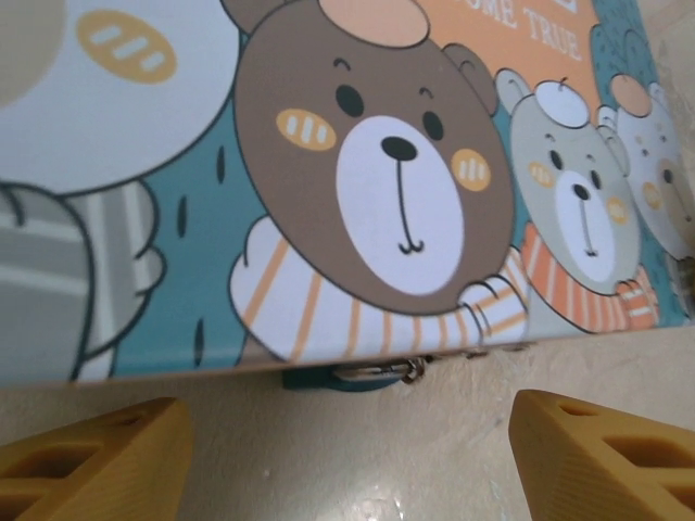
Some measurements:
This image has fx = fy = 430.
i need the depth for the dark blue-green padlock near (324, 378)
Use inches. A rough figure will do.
5 inches
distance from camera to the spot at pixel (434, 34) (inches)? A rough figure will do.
3 inches
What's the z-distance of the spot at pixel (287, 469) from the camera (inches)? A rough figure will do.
5 inches
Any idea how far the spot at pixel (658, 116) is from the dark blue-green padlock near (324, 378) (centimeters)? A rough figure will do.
12 centimeters
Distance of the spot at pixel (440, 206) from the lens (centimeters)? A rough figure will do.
7 centimeters
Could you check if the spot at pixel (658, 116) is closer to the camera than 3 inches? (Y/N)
N
